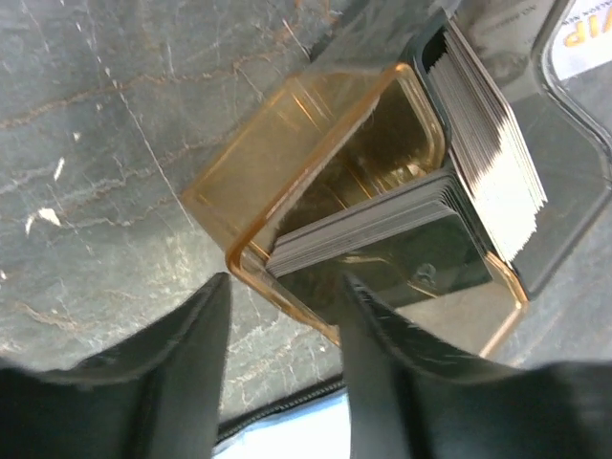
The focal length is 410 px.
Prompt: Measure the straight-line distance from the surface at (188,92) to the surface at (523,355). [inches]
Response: Around 15.1 inches

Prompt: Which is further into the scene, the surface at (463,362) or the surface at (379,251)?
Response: The surface at (379,251)

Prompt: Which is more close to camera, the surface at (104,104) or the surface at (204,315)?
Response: The surface at (204,315)

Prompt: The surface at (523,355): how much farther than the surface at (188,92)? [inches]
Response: Around 9.3 inches

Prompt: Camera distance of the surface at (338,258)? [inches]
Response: Around 7.1 inches

